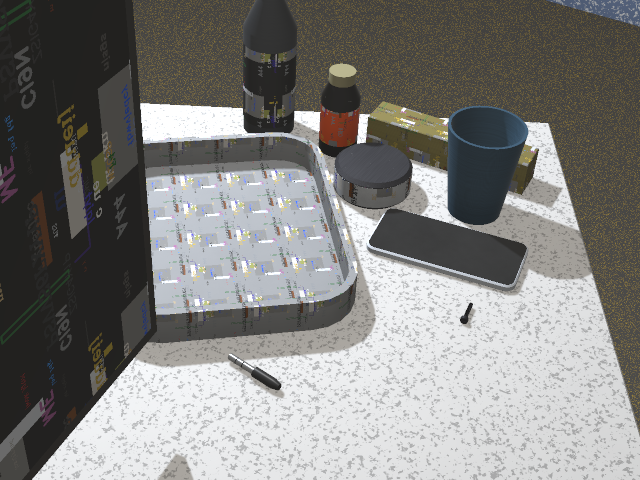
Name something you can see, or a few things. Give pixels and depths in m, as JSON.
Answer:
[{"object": "plug", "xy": [256, 373], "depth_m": 0.890}, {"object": "bottle", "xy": [339, 111], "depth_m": 1.131}]

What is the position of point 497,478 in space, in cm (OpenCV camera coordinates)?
(14.3, 19.3, 82.4)

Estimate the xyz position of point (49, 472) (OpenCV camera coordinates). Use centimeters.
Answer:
(-21.4, 18.4, 80.8)

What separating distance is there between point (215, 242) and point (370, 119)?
0.832ft

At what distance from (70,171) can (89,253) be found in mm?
74

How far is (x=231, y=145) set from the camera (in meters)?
1.133

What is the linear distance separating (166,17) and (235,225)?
7.517 ft

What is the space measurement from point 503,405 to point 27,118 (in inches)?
19.45

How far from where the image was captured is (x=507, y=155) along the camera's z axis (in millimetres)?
1019

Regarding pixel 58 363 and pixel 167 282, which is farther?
pixel 167 282

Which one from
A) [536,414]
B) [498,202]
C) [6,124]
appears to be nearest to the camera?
[6,124]

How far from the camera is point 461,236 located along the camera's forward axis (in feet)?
3.458

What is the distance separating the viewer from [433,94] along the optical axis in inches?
114.87

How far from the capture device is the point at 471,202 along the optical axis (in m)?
1.062

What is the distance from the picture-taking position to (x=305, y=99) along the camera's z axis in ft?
9.396

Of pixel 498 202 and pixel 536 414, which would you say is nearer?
pixel 536 414

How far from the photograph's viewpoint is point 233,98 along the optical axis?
2850 millimetres

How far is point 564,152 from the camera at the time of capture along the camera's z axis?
2.715 metres
